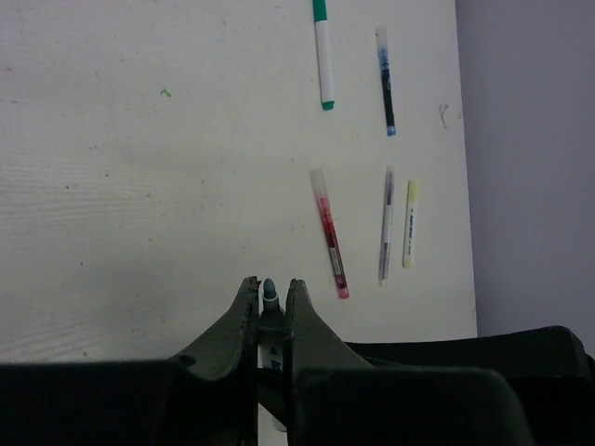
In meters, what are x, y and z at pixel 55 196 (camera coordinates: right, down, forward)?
(-0.146, -0.017, 0.211)

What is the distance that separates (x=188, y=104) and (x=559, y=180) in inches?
24.92

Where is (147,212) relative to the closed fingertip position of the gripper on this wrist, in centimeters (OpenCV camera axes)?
(-10.0, -3.4, 10.1)

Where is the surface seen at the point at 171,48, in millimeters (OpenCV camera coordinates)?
(-98, -132, 267)

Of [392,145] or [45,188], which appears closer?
[45,188]

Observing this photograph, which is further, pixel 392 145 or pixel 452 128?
pixel 452 128

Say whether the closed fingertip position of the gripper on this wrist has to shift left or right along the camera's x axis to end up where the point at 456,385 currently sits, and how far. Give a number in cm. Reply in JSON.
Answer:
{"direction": "right", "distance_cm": 2.2}

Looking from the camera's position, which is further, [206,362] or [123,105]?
[123,105]

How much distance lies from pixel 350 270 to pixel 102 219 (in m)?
0.259

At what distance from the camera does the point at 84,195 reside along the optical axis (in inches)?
8.74

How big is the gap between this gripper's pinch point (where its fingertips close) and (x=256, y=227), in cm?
17.3

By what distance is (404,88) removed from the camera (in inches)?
20.47

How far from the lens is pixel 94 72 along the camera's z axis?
0.229m

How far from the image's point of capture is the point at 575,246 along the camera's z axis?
23.99 inches

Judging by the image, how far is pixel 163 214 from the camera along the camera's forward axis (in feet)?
0.844

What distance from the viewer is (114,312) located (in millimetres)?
231

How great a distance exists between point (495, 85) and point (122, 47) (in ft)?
2.208

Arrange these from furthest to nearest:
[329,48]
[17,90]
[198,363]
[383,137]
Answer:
[383,137] > [329,48] > [17,90] > [198,363]

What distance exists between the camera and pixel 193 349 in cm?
8.2

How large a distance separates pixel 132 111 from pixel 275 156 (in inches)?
5.09

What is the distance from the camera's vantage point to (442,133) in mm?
604

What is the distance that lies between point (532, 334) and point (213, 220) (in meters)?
0.222

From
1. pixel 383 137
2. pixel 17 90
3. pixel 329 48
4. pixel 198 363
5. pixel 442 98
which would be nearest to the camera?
pixel 198 363

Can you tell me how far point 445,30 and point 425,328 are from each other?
20.30 inches

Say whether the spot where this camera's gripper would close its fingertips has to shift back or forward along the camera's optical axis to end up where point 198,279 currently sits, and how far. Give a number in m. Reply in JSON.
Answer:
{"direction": "forward", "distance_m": 0.127}

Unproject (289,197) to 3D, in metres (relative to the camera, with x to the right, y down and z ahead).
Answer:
(-0.013, -0.027, 0.347)

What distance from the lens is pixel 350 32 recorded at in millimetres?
429
